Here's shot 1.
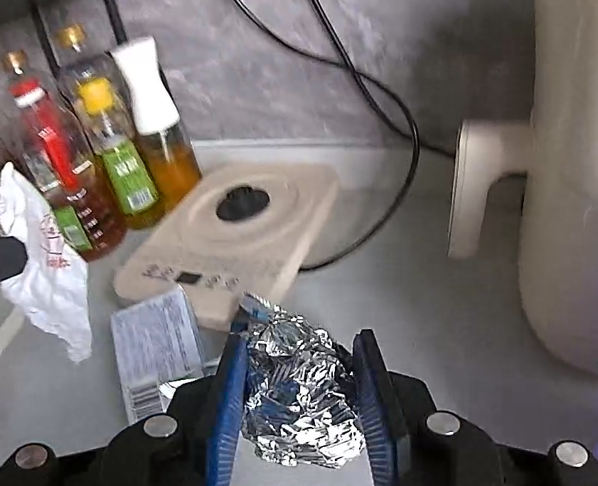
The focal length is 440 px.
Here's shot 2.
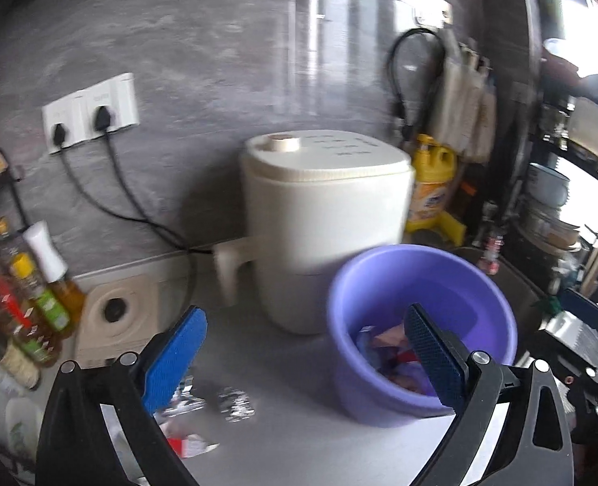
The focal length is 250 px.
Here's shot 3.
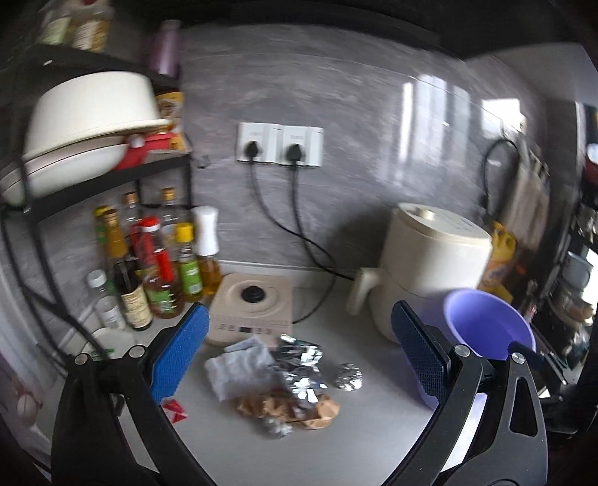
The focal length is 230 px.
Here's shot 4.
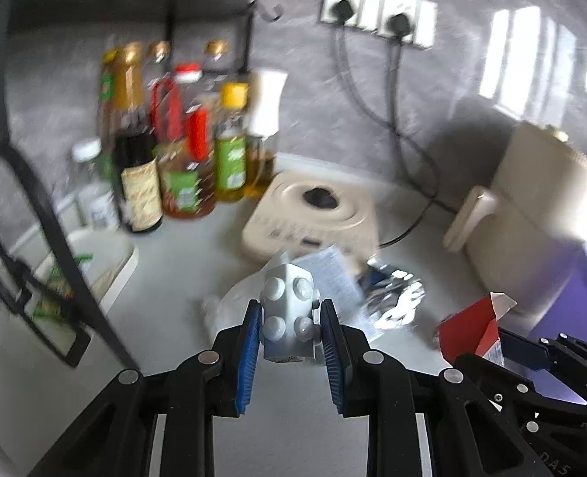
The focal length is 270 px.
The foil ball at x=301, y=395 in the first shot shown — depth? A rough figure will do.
Approximately 117 millimeters.
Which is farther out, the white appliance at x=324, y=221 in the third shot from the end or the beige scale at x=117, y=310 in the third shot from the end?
the beige scale
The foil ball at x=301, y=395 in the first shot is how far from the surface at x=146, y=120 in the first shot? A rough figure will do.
Around 416 millimeters.
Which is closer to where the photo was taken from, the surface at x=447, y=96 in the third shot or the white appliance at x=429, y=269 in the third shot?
Pretty sure it's the white appliance at x=429, y=269 in the third shot.
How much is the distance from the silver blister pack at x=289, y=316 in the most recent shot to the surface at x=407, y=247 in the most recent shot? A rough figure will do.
Estimated: 342 millimeters.
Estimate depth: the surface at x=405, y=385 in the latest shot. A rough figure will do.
About 63 millimeters.
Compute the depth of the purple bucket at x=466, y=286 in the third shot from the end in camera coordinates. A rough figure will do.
That's 244 millimeters.
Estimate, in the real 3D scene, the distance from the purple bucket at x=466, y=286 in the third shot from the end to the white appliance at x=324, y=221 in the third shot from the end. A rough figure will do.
My estimate is 189 millimeters.
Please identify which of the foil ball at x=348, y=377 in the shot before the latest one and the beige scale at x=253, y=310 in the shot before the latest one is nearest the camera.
The nearer one is the foil ball.
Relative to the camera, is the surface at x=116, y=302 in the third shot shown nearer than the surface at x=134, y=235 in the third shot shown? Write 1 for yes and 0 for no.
1
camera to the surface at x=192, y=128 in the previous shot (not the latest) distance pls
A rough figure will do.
The depth is 436 millimeters.
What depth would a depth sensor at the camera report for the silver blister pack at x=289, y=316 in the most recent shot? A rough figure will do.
Around 104 millimeters.
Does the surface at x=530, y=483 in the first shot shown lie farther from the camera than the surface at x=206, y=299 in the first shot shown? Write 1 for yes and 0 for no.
0
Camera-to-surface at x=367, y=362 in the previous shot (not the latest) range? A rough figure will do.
Around 377 millimeters.
